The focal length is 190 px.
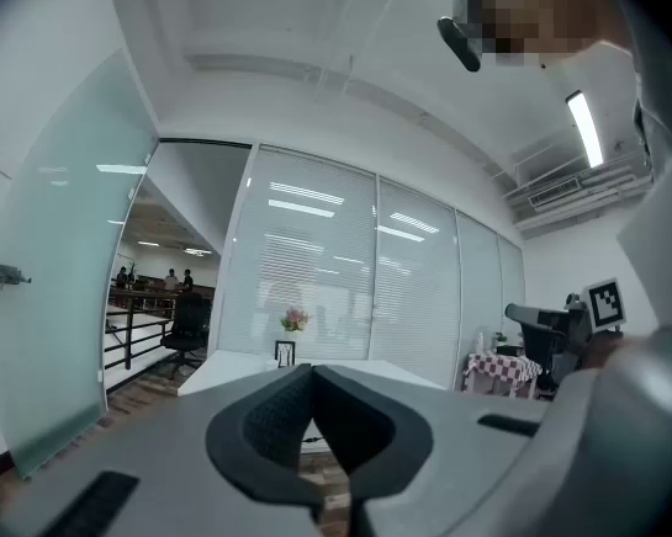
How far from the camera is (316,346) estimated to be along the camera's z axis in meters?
1.22

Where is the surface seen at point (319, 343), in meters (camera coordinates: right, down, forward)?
(-0.105, 0.520, 1.234)

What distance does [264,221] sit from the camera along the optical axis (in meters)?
1.24

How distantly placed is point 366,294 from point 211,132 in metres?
1.87

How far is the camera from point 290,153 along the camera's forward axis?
1.41 m

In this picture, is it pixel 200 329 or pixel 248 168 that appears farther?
pixel 200 329

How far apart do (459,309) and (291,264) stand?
1.77 m

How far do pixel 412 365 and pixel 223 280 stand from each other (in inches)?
64.80

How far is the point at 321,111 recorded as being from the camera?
1601mm

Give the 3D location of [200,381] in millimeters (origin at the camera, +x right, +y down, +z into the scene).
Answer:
(-515, 439, 536)

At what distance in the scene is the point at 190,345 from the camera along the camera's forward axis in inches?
69.49

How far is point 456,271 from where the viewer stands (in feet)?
6.16

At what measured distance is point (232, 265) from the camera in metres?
1.11

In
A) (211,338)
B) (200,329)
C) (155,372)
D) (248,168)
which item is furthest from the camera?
(200,329)

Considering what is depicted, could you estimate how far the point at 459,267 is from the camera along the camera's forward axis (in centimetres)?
190.5

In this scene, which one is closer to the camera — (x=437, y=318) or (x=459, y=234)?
(x=437, y=318)

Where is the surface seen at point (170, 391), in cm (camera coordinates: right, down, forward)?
(-171.0, 130.2, 128.0)

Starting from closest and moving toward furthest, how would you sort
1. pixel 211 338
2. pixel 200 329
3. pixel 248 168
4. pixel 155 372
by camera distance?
pixel 211 338
pixel 248 168
pixel 155 372
pixel 200 329

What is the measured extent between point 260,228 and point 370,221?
89.2cm

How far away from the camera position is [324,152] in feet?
4.96

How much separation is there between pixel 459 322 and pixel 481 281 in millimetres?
698

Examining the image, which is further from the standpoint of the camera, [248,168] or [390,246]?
[390,246]

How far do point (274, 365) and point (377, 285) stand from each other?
95.6 cm
